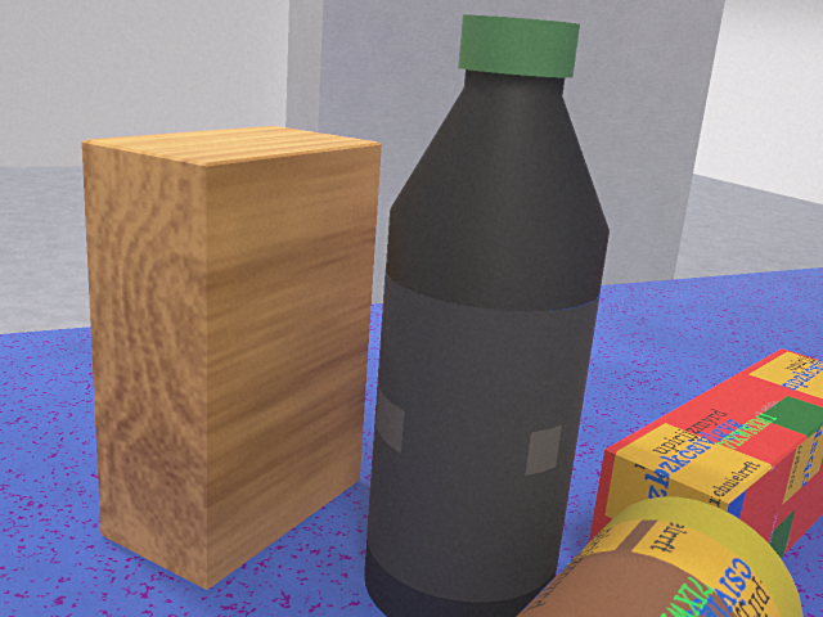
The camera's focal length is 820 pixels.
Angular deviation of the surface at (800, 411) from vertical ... 90°
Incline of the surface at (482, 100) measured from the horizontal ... 63°
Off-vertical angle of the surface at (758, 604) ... 46°
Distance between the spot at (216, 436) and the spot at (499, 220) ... 0.10 meters
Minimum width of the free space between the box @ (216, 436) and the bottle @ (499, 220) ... 0.03 meters
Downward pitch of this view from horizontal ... 18°
